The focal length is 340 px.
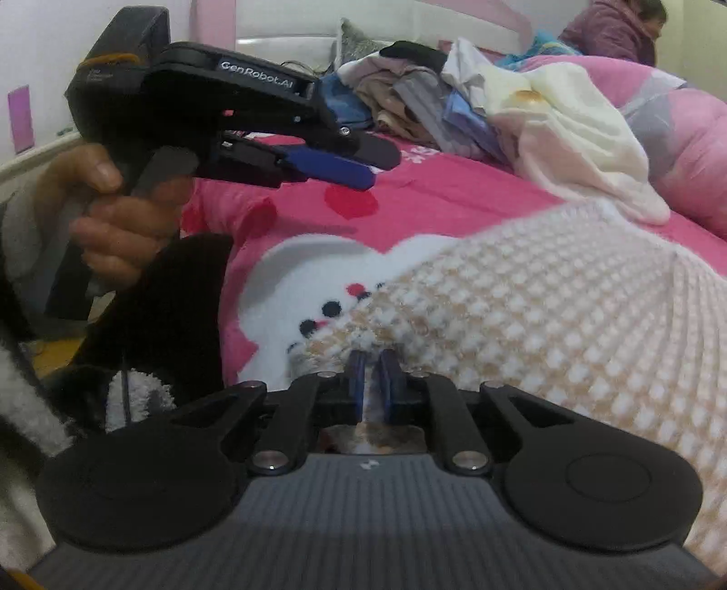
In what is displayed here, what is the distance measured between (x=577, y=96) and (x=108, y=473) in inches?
25.55

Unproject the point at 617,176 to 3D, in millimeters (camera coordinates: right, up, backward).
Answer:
(352, 170, -385)

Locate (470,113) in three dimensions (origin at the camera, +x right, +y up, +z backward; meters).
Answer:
(0.146, 0.274, -0.455)

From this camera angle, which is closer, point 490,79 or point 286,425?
point 286,425

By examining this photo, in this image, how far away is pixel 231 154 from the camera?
0.176 metres

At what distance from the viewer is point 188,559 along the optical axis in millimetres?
33

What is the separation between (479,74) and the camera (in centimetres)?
45.6

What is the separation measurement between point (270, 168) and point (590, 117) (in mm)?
461

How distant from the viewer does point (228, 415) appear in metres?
0.073

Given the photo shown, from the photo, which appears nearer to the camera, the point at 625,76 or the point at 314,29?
the point at 625,76

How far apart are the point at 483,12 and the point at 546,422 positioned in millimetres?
1796

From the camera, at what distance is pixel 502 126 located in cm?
42.6

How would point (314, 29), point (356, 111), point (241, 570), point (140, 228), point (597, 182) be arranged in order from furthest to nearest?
1. point (314, 29)
2. point (356, 111)
3. point (597, 182)
4. point (140, 228)
5. point (241, 570)

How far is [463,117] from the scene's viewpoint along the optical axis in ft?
1.514

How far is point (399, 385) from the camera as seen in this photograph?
0.332ft

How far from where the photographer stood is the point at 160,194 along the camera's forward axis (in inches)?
6.02

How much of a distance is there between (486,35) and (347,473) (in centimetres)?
175.8

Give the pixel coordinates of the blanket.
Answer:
(409,191)
